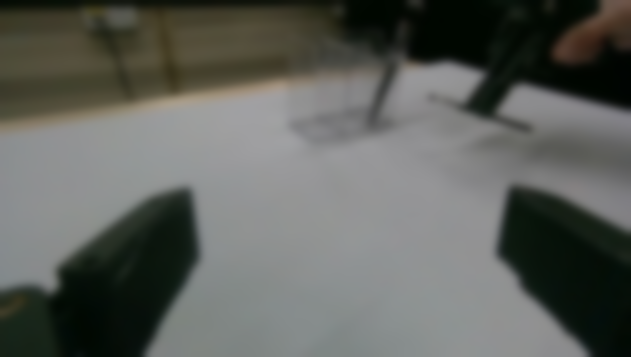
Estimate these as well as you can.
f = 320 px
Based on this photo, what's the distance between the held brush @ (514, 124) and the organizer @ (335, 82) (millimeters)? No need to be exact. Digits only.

222

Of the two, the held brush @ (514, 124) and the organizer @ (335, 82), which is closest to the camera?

organizer

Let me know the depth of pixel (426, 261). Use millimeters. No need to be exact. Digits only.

221

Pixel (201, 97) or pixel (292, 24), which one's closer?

pixel (201, 97)

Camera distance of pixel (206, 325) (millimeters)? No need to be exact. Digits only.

173

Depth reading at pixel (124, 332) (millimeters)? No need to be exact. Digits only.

61

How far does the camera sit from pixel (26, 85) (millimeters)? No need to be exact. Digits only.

1119

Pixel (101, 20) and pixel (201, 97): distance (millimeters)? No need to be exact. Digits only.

997

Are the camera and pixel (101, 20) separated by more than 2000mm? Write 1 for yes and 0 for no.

0

